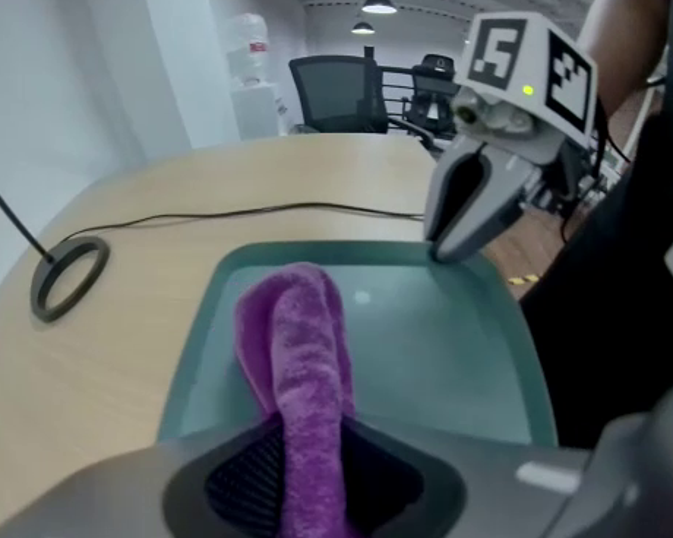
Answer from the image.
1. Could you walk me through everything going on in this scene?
A gripper in the foreground is holding a purple cloth over a green tray on a light wooden table. A second gripper with black-and-white square markers is at the right, near the tray's far corner, and a dark cable runs across the table behind it. Office chairs and a water dispenser stand in the background.
2. Does the cloth at (303, 357) sit beyond the 7 inches mark from the camera? Yes or no?
no
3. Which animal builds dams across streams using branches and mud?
Beavers build dams across streams using branches and mud.
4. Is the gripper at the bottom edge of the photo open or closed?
Closed around a cloth
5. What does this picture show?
It shows a gripper's view of a purple fuzzy cloth being held over a green tray on a wooden table, with another gripper nearby.
